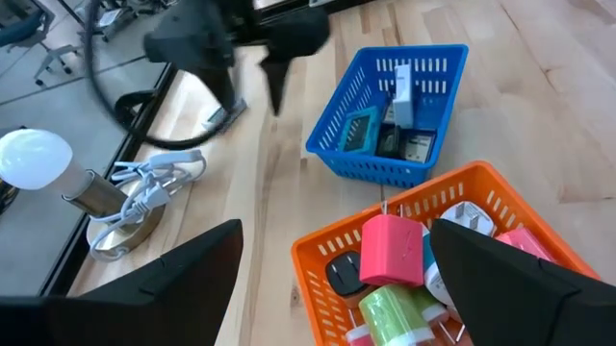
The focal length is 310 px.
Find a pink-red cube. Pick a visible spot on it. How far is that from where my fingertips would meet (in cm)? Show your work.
Where the fingertips would meet: at (339, 230), depth ≈ 11.0 cm
Pink-red cube: at (391, 252), depth ≈ 18.4 cm
Ahead = object depth - fingertip depth = 18.4 - 11.0 = 7.4 cm
Right of the fingertips ≈ 3.7 cm
Down from the fingertips ≈ 2.6 cm
Distance = √(ahead² + right² + down²) = √(7.4² + 3.7² + 2.6²) = 8.7 cm
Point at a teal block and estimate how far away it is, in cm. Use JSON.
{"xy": [359, 134], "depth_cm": 30.5}
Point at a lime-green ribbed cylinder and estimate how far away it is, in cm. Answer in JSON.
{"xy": [397, 314], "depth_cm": 17.2}
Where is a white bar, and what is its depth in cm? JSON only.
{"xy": [401, 82], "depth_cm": 30.5}
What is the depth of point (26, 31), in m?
3.217
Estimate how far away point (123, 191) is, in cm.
39.3
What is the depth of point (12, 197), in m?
2.266
